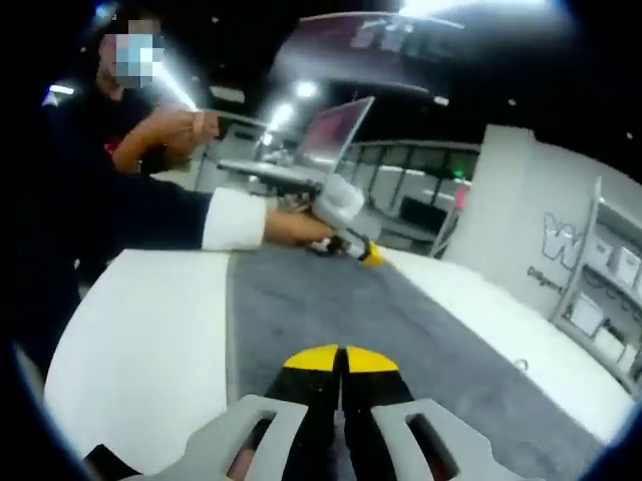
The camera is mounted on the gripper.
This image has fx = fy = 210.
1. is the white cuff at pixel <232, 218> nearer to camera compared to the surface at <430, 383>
No.
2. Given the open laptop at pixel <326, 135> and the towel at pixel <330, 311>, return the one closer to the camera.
The towel.
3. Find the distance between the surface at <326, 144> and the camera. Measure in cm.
52.1 cm.
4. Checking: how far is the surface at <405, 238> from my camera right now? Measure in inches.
93.6 in.
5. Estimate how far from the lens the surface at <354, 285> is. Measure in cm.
31.7 cm.
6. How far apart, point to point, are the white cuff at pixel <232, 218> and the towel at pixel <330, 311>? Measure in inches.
7.2 in.
